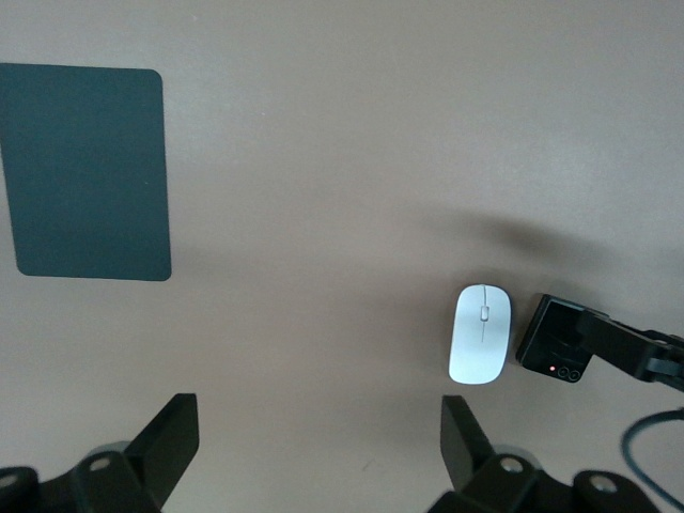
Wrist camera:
Would a gripper nudging the mouse straight to the image's vertical midline push it left or right? -> left
Sliding the mouse straight sideways out of the frame, which way is the longer trip, right or left? -> left
Would shoving the phone rightward bring it closer to the middle of the picture? -> no
